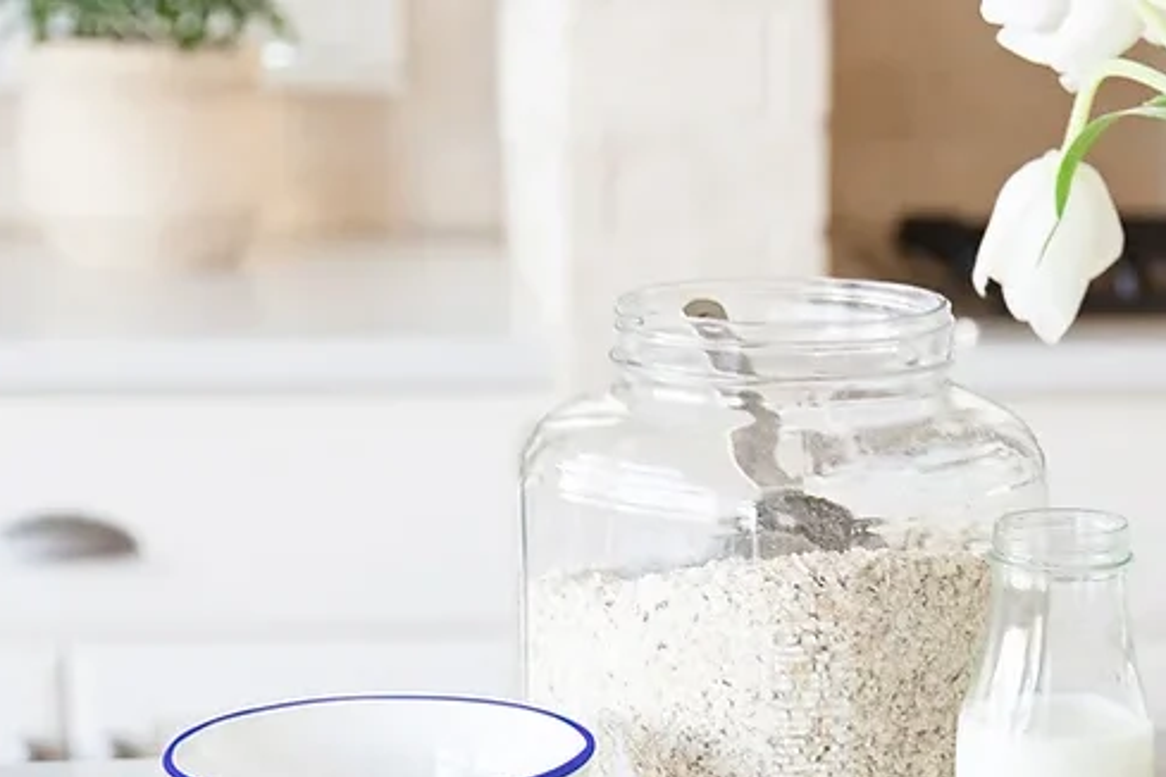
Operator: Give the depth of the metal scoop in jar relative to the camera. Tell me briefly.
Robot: 141 centimeters, roughly.
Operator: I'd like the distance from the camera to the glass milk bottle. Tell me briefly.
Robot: I'd estimate 132 centimeters.
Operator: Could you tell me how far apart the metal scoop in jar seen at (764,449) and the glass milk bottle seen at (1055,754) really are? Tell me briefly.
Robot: It comes to 17 centimeters.
